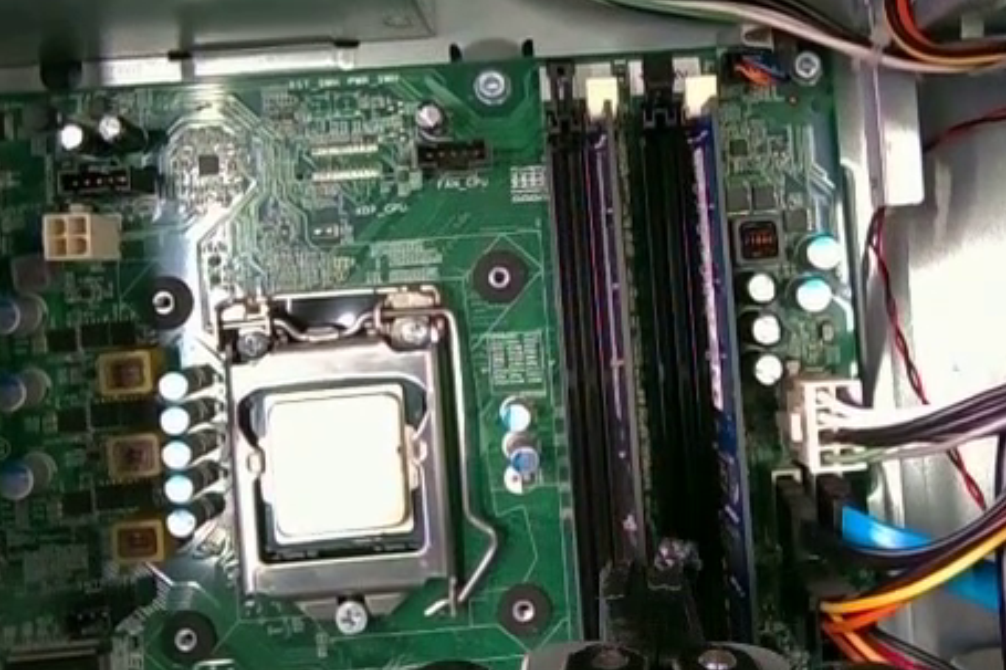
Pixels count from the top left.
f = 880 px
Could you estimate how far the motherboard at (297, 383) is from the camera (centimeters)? 19.1
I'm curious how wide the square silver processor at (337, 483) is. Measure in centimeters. 3.1
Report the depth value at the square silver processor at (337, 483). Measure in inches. 7.5
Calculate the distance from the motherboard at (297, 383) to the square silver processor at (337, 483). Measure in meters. 0.023
